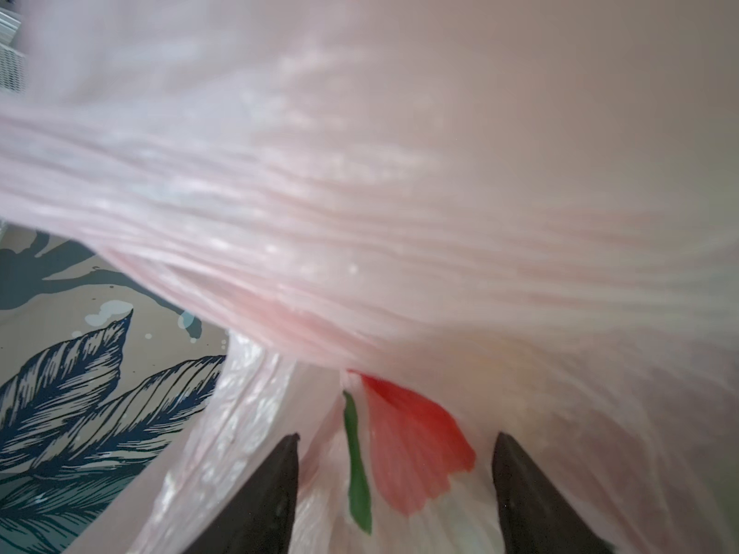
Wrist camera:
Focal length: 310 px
Give me the depth of point <287, 533>. Report lengths in mm.
=> 90
Depth reading at point <74, 513>, in mm?
=> 372
Quick one: depth of point <160, 331>, in mm?
=> 447
Report the depth value at point <119, 334>. Report lengths in mm.
=> 421
For this image, determine the depth of point <138, 466>. Report lengths in mm.
=> 409
Please report the distance between the lens and point <164, 344>. Report lengths in mm.
=> 447
